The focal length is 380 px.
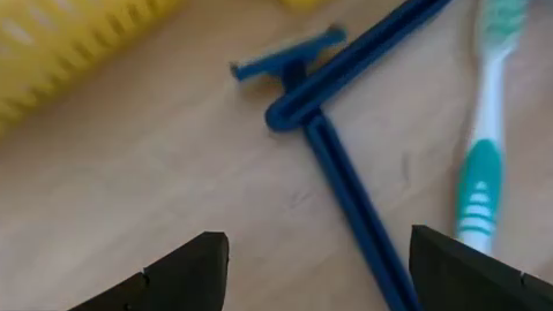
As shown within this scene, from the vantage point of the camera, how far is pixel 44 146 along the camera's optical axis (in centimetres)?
14.8

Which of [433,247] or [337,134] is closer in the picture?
[433,247]

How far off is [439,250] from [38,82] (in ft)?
0.451

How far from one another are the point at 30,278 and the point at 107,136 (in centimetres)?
6.2

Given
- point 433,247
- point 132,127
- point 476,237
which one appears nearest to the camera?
point 433,247

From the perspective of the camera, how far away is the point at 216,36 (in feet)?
0.498

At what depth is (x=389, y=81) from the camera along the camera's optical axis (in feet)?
0.482

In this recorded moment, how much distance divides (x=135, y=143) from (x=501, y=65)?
0.145 metres

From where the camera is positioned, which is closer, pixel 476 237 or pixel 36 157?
pixel 476 237

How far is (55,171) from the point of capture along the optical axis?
0.149 metres

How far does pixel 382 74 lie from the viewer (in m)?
0.148

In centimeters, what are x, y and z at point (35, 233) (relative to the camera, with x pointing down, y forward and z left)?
(3.0, 14.5, 9.4)

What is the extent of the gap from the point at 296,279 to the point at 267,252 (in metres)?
0.015

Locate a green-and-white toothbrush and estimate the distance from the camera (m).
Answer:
(481, 158), 0.132 m

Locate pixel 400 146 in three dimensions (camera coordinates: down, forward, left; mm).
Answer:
(-3, 143, -48)

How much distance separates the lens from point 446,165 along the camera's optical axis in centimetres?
14.2

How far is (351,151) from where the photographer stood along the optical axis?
14.3cm

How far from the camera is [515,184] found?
0.139 m
